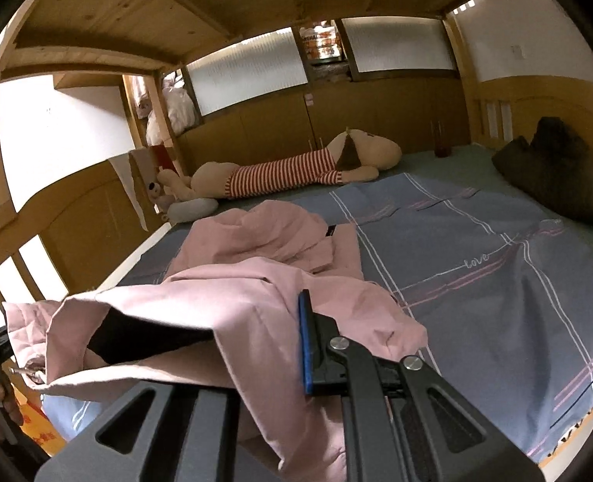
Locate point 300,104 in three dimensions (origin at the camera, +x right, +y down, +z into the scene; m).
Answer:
(0.028, -0.758, 1.173)

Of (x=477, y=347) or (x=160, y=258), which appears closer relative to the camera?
(x=477, y=347)

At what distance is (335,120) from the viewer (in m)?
1.203

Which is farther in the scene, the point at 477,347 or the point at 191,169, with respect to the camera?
the point at 191,169

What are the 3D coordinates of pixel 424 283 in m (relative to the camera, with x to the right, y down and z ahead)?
(0.228, 0.077, 0.378)

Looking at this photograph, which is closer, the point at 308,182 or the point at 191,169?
the point at 308,182

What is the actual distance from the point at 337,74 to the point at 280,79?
0.399 m

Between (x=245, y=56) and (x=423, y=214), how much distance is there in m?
1.320

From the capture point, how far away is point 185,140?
1.277 metres

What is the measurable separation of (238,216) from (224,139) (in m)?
0.999

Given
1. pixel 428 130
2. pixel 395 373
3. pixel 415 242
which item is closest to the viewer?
pixel 395 373

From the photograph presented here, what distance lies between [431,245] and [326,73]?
53.46 inches

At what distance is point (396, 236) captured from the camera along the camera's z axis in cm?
53.1

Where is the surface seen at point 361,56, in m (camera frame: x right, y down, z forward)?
(0.382, -1.052, 1.029)

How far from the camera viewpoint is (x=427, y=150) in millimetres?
1209

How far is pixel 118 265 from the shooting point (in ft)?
2.546

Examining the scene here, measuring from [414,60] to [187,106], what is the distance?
1.416 metres

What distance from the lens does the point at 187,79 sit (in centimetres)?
114.5

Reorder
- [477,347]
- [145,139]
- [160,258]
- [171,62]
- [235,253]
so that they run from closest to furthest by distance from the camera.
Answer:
1. [477,347]
2. [235,253]
3. [160,258]
4. [171,62]
5. [145,139]

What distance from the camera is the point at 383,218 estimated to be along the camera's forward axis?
0.624m

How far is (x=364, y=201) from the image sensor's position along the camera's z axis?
747mm

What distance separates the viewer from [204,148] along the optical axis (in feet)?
4.272

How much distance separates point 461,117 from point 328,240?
55.27 inches
